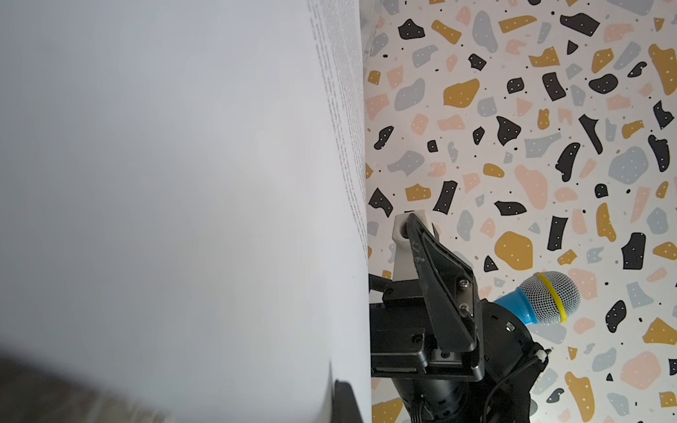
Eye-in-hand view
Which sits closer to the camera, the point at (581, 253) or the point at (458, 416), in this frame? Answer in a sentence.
In the comparison between the point at (581, 253) and the point at (458, 416), the closer to the camera is the point at (458, 416).
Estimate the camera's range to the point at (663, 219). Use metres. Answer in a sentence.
Relative to the camera, the point at (663, 219) sits at a depth of 0.523 m.
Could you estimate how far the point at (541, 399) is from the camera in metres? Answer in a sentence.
The point at (541, 399) is at a depth of 0.521 m.
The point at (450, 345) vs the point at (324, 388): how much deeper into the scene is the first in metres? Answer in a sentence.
The point at (450, 345) is farther from the camera than the point at (324, 388) by 0.103 m.
